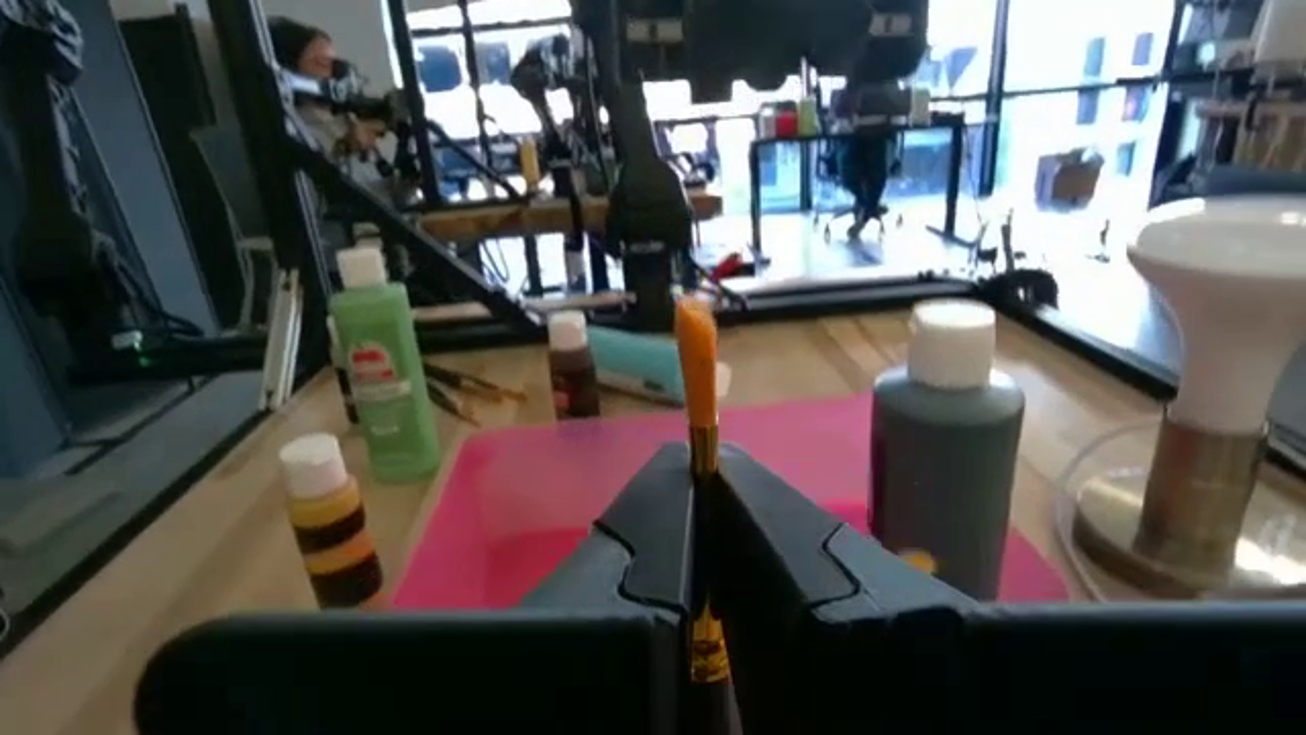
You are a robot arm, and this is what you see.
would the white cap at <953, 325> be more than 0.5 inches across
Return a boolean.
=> true
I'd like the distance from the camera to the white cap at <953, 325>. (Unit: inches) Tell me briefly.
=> Seen from the camera, the white cap at <953, 325> lies at a depth of 8.3 inches.
